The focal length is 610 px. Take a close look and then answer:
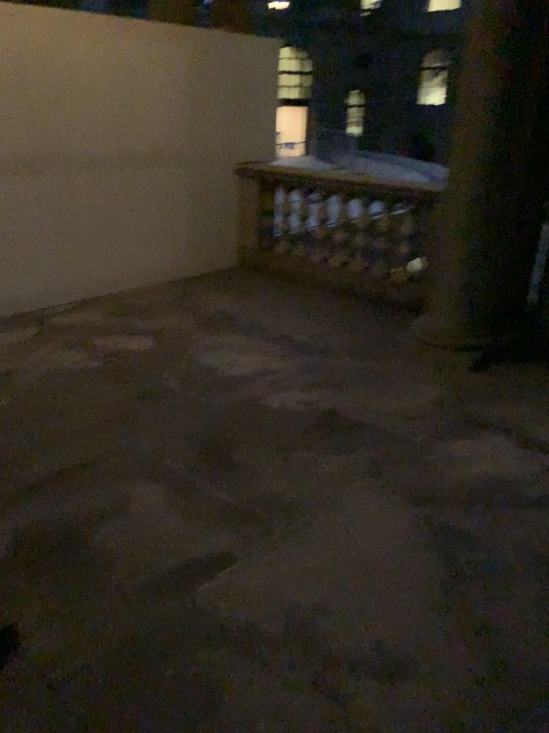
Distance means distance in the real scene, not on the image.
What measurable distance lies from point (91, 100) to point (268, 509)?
3.58m

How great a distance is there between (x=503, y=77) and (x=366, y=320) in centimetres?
187

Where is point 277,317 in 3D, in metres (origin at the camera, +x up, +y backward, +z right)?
(0.31, -4.69, 0.03)

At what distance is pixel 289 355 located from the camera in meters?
4.03

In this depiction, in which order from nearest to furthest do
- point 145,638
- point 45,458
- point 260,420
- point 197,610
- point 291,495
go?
point 145,638 → point 197,610 → point 291,495 → point 45,458 → point 260,420

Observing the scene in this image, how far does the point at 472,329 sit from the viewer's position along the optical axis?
4.13 meters

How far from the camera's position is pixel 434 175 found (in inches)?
150

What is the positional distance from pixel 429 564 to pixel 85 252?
3742 mm

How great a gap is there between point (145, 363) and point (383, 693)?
2.58m

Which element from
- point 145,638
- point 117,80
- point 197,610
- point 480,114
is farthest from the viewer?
point 117,80

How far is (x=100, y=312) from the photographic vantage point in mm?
4785

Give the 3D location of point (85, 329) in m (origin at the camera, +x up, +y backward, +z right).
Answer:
(0.21, -4.41, -1.37)

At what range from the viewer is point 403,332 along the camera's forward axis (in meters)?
4.42

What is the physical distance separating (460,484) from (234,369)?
162cm

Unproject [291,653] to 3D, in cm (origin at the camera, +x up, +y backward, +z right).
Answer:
(-89, -185, 6)

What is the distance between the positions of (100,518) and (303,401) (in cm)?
140

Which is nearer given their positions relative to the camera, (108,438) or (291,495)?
(291,495)

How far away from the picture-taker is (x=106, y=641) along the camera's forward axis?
187 cm

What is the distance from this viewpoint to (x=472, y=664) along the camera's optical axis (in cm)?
183

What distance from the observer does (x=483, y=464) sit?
2889 mm

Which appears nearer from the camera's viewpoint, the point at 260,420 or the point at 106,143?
the point at 260,420

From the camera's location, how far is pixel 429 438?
312 centimetres
